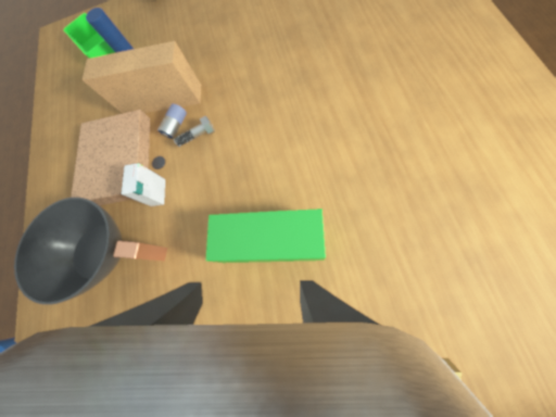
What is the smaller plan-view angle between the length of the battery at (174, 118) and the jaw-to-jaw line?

~68°

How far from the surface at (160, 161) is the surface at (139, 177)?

~0.076 m

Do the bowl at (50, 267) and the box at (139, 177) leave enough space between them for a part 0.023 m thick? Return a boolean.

true

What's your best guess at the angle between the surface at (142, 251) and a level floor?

~89°

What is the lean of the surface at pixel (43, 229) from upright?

~21°

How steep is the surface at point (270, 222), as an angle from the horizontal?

~0°

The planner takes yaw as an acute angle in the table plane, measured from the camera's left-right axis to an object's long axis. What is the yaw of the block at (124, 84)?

~3°

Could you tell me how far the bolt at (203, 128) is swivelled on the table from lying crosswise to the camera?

~27°

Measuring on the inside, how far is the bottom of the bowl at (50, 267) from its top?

~0.051 m

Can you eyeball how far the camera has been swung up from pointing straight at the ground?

~18°

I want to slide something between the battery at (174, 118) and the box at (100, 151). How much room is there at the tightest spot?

~0.027 m

